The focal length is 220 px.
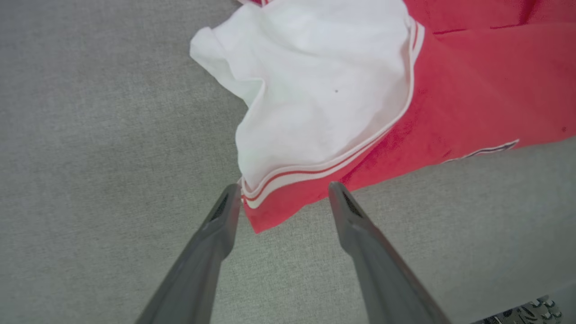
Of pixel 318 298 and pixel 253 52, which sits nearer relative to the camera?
pixel 253 52

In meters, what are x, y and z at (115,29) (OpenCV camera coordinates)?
(-0.130, -0.097, 0.163)

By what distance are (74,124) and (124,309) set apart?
151 mm

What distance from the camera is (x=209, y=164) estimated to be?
17.2cm

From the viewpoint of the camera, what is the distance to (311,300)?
0.191 metres

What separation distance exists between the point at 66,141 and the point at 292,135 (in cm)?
17.5

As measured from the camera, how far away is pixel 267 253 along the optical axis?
0.179 m

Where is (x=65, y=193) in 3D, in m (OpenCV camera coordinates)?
(-0.170, 0.030, 0.164)

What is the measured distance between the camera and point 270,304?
18.8 cm

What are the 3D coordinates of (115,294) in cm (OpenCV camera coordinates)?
(-13.2, 10.9, 16.5)

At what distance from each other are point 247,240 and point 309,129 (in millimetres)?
101

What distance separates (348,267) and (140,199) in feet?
0.591

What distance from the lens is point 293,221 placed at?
0.180 m

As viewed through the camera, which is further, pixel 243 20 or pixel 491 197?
pixel 491 197

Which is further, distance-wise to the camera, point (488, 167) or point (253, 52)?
point (488, 167)

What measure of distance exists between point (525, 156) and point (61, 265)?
0.411 m

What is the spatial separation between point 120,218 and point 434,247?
0.266 metres

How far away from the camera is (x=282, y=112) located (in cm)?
14.7

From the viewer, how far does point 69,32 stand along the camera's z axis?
0.160 m

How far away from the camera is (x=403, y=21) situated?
0.517 feet

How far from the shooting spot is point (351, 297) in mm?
193
